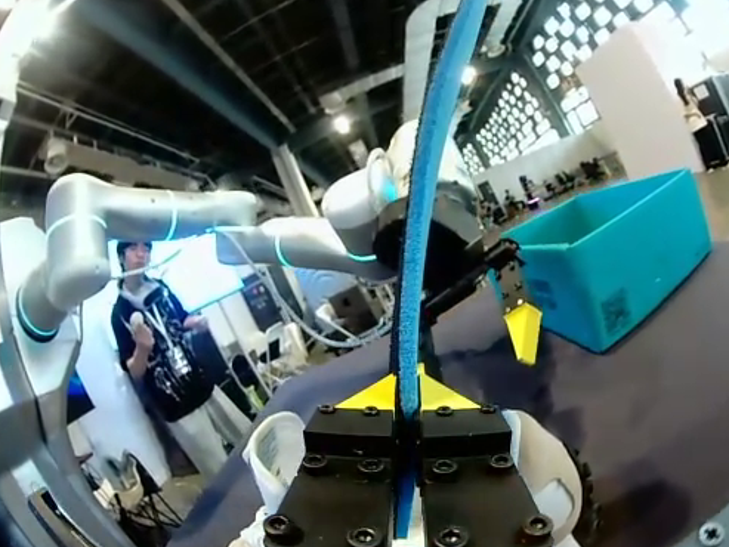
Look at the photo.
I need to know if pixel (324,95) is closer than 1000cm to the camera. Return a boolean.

True

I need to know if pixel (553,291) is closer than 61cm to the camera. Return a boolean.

True

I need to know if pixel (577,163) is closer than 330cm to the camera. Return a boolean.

False

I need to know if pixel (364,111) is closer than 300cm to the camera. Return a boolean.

False

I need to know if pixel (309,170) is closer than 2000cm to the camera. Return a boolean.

True

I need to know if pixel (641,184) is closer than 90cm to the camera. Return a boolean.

True

